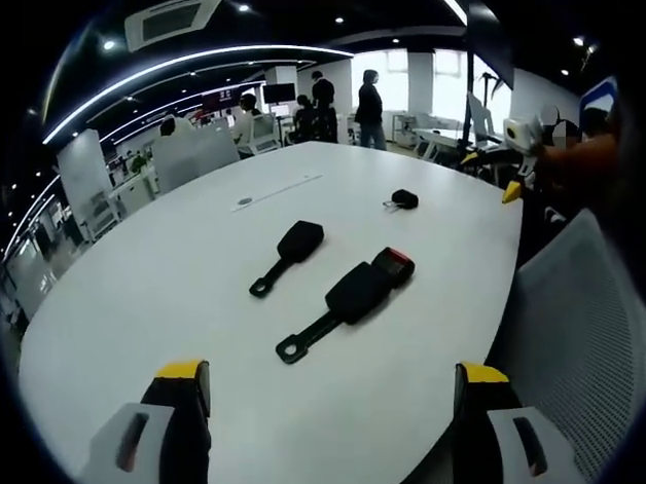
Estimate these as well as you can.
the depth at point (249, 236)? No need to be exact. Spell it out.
forty centimetres
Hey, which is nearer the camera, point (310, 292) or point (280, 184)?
point (310, 292)
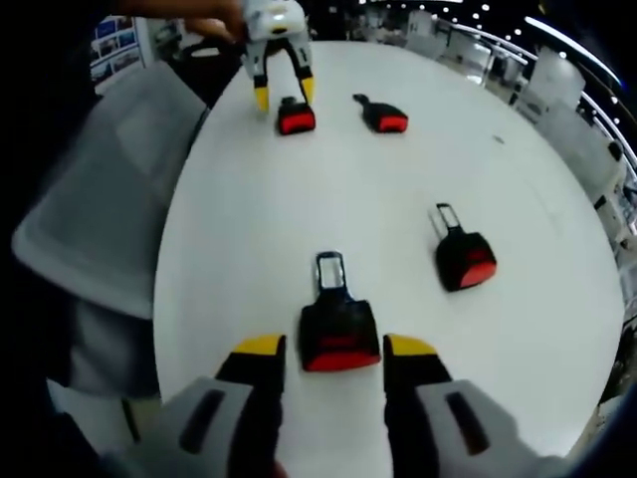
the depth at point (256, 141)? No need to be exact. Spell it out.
twenty-six centimetres
